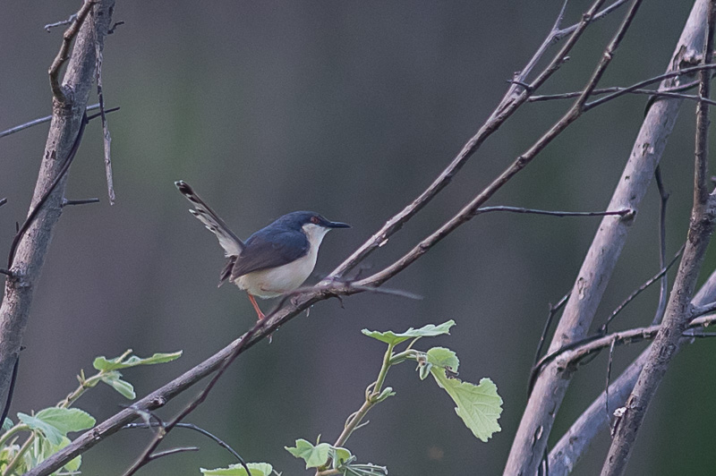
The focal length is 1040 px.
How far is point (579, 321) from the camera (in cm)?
72.4
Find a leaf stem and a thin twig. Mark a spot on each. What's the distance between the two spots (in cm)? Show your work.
Leaf stem: at (368, 400), depth ≈ 56.1 cm
Thin twig: at (104, 122), depth ≈ 55.8 cm
Difference across the image ≈ 20.6 cm
Depth difference = 56.1 - 55.8 = 0.3 cm
Total distance = sqrt(difference across the image^2 + depth difference^2) = sqrt(20.6^2 + 0.3^2) = 20.6 cm
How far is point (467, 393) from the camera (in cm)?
57.6
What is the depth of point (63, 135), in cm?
57.5
